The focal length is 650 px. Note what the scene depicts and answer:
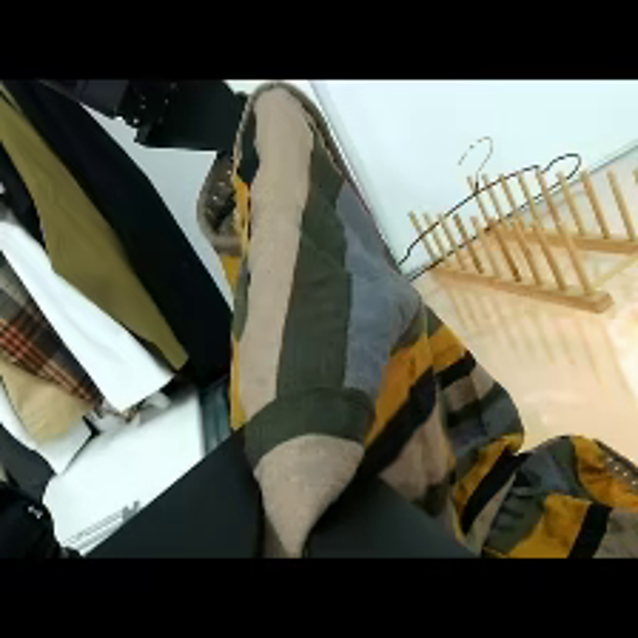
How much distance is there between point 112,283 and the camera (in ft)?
2.958

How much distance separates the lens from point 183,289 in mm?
942

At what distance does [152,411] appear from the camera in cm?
102.1

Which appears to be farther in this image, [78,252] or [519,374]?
[78,252]

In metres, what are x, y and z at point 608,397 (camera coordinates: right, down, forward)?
(0.269, 0.036, 0.531)

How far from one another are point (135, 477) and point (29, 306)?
12.20 inches

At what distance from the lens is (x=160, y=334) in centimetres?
92.9

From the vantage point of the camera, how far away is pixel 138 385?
0.951 meters

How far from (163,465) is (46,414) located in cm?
27.4

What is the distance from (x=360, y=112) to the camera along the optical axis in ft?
2.978

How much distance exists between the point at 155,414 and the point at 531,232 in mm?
600

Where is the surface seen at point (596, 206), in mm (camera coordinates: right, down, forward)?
(382, -175, 783)

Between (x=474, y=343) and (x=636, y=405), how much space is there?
225 millimetres

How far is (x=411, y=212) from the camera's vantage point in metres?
0.955

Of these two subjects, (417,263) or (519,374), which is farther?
(417,263)

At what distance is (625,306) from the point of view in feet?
2.078

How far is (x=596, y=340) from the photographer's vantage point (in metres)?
0.607

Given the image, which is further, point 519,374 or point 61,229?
point 61,229

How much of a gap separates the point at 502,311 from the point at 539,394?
0.622 feet

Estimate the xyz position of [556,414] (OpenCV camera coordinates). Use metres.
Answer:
(0.233, 0.051, 0.545)

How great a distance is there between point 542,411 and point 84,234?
0.620 meters
